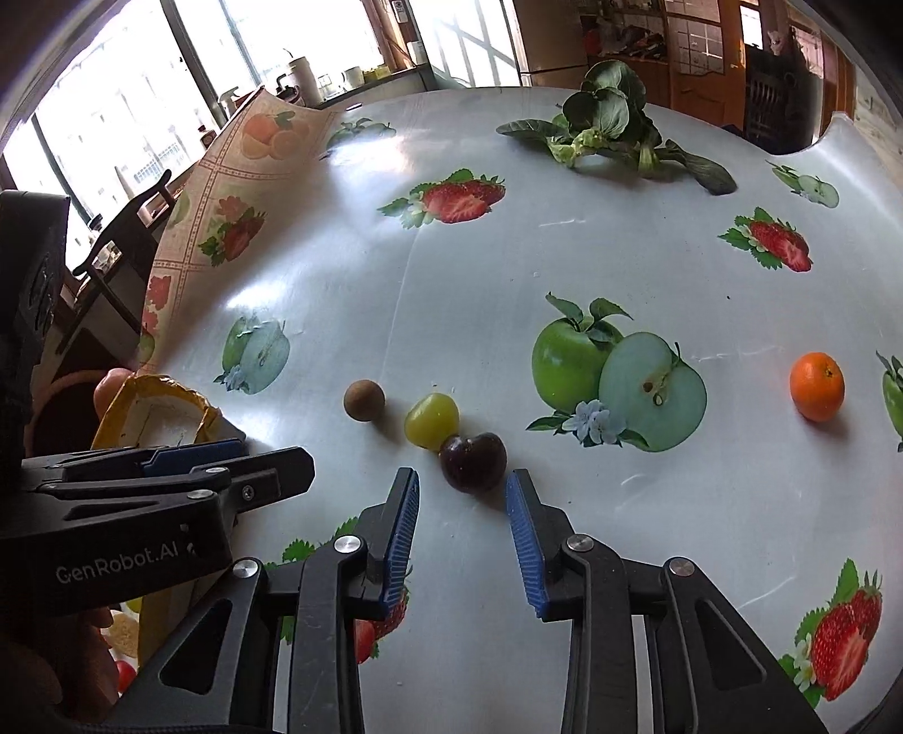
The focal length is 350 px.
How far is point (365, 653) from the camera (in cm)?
11.7
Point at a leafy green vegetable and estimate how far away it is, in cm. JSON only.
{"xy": [610, 127], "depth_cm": 21.0}
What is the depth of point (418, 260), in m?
0.21
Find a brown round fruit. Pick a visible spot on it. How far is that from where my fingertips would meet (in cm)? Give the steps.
Where the fingertips would meet: at (463, 485), depth ≈ 12.9 cm
Brown round fruit: at (364, 400), depth ≈ 16.7 cm
Forward = object depth - fingertip depth = 16.7 - 12.9 = 3.8 cm
Right of the fingertips ≈ -4.8 cm
Down from the fingertips ≈ -3.1 cm
Distance = sqrt(forward^2 + right^2 + down^2) = sqrt(3.8^2 + (-4.8)^2 + (-3.1)^2) = 6.9 cm
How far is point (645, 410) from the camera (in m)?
0.14
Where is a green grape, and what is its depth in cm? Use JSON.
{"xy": [432, 421], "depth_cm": 15.2}
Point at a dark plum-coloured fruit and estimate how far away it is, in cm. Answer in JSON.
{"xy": [473, 462], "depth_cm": 13.6}
